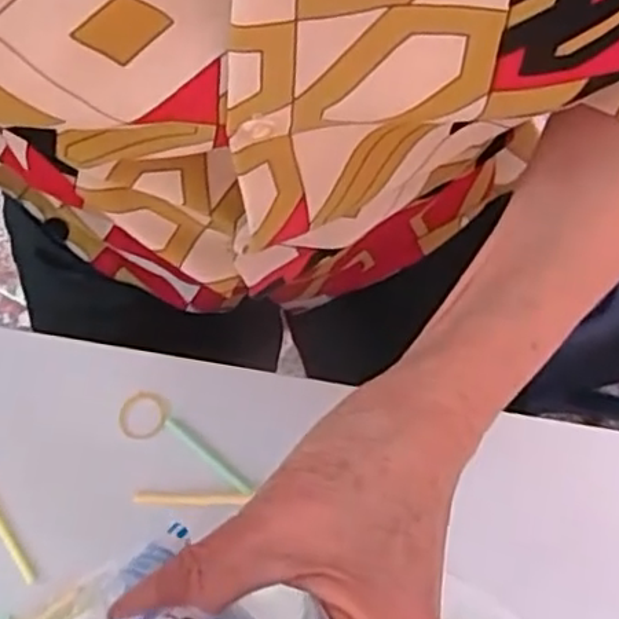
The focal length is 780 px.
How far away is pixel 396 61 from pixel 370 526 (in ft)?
0.45

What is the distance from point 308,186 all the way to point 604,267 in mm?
108

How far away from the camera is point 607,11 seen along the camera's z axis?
0.21 m

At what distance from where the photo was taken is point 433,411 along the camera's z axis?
0.808 ft

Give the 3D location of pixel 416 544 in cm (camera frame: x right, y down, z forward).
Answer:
(2.9, 6.5, 23.2)

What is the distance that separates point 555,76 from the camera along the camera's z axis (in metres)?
0.24

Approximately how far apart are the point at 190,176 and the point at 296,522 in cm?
14.7

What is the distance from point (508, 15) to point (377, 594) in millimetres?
164

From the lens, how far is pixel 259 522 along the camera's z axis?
23.4 cm

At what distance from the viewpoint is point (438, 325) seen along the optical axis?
276mm

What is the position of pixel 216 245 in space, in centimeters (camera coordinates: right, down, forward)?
(-4.2, -3.0, 34.7)

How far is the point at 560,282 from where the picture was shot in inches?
10.68

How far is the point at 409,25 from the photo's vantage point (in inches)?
8.87

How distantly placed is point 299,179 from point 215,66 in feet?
0.21

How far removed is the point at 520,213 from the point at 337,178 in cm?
6.9

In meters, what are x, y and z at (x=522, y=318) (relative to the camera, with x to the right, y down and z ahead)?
(0.069, 0.001, 0.264)

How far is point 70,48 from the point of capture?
223 mm

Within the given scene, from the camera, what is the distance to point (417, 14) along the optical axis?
0.730ft
